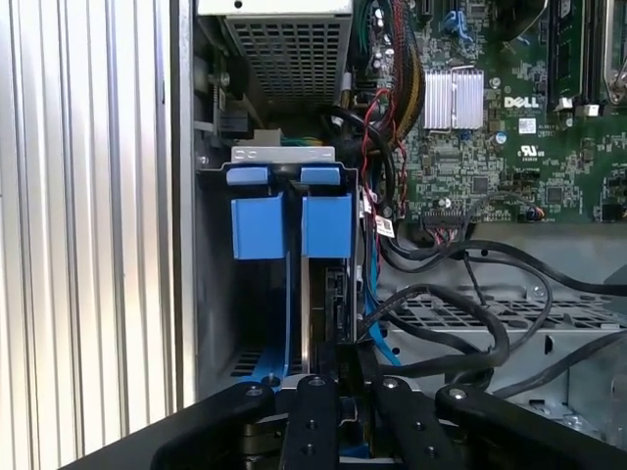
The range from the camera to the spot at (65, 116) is 31.5 cm.
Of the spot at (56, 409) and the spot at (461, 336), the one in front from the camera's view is the spot at (461, 336).
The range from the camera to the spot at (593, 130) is 29.8 cm.
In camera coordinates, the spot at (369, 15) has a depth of 26.6 cm.
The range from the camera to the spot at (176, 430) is 8.4 cm.
